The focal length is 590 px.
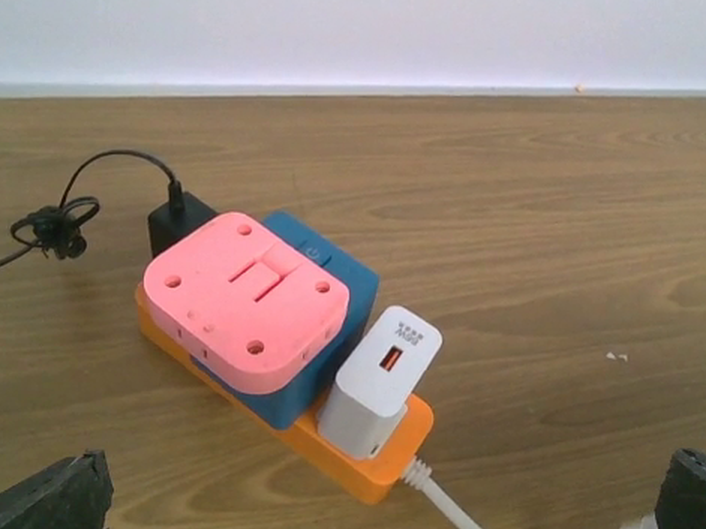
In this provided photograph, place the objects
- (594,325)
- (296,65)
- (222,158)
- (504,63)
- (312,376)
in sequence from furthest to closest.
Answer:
(504,63), (296,65), (222,158), (594,325), (312,376)

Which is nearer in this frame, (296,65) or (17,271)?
(17,271)

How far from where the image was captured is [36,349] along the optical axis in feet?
0.978

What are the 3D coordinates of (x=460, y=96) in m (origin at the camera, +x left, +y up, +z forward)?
(-0.093, 0.145, 0.509)

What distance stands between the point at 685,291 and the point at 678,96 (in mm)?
275

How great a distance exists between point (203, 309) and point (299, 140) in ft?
0.810

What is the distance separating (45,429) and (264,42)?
30.5 cm

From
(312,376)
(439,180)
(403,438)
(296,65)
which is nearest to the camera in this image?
(312,376)

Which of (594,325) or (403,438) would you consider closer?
(403,438)

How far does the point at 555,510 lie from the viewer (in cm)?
29.8

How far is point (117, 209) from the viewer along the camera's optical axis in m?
0.363

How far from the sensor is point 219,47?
0.438 metres

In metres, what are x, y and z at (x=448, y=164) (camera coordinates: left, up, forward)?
(-0.074, 0.077, 0.451)

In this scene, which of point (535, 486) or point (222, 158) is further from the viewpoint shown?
point (222, 158)

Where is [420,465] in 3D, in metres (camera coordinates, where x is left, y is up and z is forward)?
(-0.034, -0.101, 0.292)

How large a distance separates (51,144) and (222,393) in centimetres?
20.7

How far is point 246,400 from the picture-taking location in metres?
0.267

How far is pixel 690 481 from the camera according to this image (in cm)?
8.5

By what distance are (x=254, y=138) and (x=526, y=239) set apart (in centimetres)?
20.7

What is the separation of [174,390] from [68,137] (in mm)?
197

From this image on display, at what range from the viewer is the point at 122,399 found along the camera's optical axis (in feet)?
0.956

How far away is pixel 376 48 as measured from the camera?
473 millimetres

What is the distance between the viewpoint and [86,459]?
96 mm
